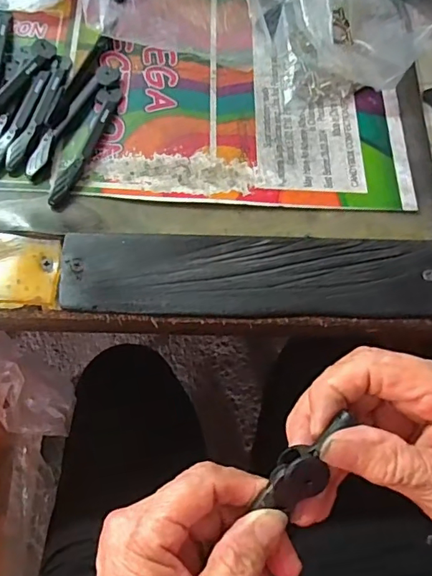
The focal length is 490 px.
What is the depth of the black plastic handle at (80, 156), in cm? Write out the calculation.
Edges: (117, 87), (49, 206)
True span ≈ 9.1 cm
Span in the image = √((117 − 49)² + (206 − 87)²) = 137 px
Depth = focal length × true span / span in the image = 490 × 9.1 / 137 = 32.5 cm
